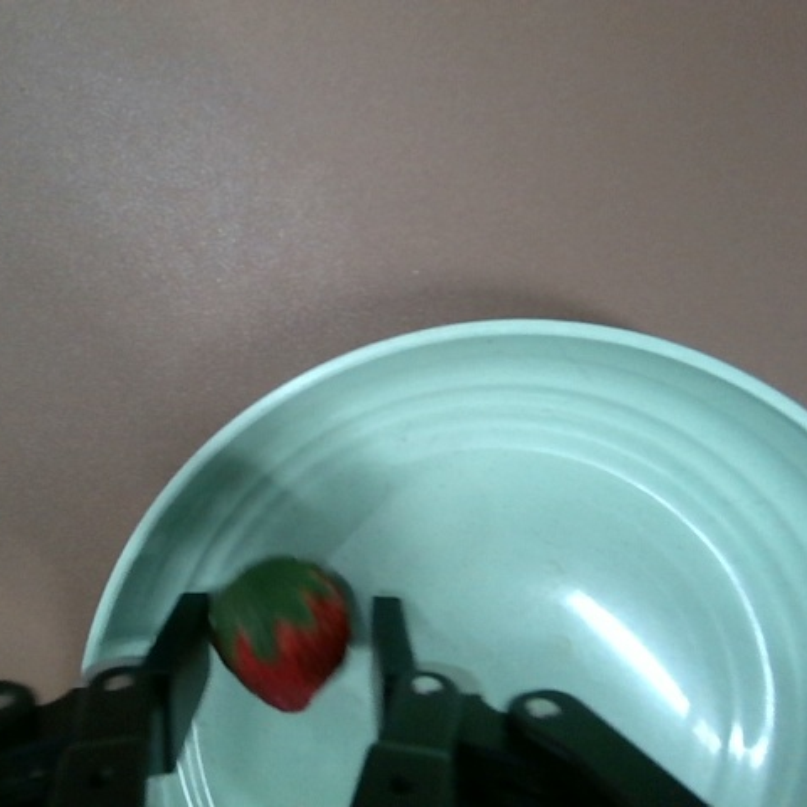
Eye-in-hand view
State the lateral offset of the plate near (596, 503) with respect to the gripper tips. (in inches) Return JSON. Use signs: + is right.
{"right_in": 3.0}
